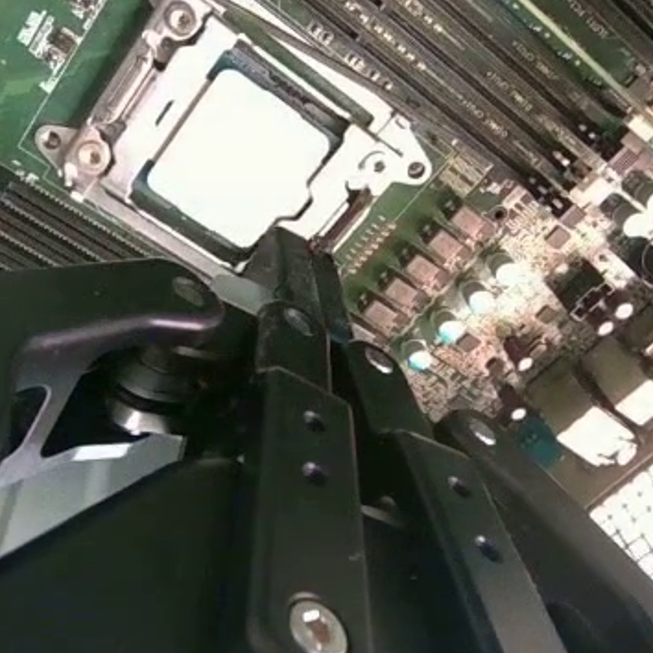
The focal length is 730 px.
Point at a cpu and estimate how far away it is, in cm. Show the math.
Position in the image: (242, 155)
Endpoints: (184, 122), (303, 207)
Size in the image = sqrt((303 - 184)**2 + (207 - 122)**2) = 146 px
Physical size ~ 4.4 cm
Depth = focal length * physical size / size in the image = 730 * 4.4 / 146 = 22.0 cm
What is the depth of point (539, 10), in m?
0.20
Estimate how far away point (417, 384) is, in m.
0.27
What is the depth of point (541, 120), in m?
0.22
